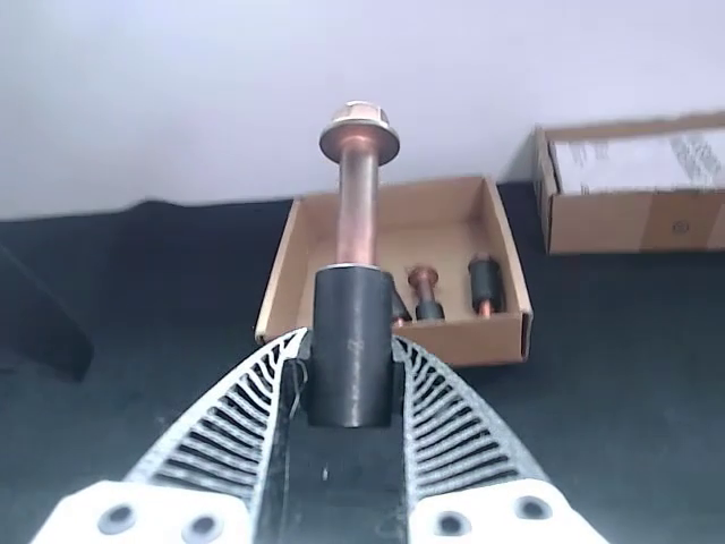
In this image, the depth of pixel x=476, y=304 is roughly 31.9 cm.
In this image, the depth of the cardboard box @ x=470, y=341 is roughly 28.6 cm.
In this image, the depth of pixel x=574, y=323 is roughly 31.4 cm.
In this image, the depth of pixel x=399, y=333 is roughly 28.5 cm.
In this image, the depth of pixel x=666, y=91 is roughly 38.5 cm.
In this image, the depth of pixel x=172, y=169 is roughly 48.7 cm.
